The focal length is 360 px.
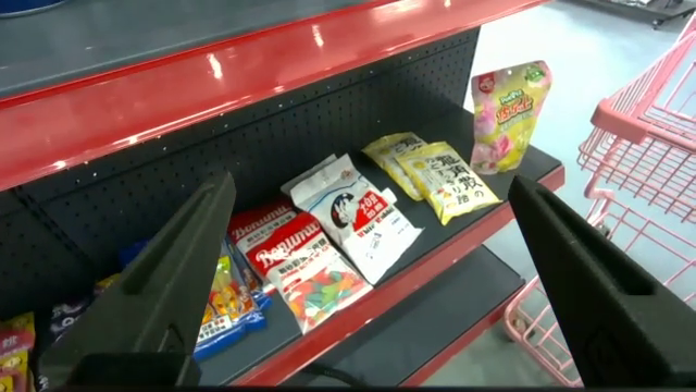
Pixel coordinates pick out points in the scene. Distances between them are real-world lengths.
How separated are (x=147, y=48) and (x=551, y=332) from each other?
1.13 m

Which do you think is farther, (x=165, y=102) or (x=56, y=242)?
(x=56, y=242)

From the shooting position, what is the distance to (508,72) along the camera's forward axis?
0.65 meters

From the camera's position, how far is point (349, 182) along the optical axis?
2.173ft

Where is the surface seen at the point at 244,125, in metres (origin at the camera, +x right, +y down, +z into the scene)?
(-0.177, -0.137, 0.608)

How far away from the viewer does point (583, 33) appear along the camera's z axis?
252.0cm

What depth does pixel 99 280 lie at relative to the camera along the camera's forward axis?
1.981 ft

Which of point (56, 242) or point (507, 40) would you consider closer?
point (56, 242)

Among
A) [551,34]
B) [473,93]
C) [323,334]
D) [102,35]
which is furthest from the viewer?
[551,34]

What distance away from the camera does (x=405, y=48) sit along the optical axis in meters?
0.28

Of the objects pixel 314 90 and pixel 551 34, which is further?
pixel 551 34

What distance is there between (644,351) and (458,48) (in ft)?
2.78

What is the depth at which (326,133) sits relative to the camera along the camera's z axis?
0.72 meters

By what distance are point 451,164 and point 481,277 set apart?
17.23 inches

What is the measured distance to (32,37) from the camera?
245mm

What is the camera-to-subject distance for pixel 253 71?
0.23 meters

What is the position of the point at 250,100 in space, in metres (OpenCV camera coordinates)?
(-0.064, -0.069, 0.233)

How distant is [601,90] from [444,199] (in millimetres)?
1961

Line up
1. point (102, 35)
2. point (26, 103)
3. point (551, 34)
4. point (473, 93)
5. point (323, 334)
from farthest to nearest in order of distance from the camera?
point (551, 34) > point (473, 93) > point (323, 334) > point (102, 35) > point (26, 103)

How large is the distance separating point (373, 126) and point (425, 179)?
0.18m

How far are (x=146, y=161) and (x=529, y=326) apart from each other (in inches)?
37.92

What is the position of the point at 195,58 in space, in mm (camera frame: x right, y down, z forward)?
(-91, -88, 211)

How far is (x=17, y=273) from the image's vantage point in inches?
20.67
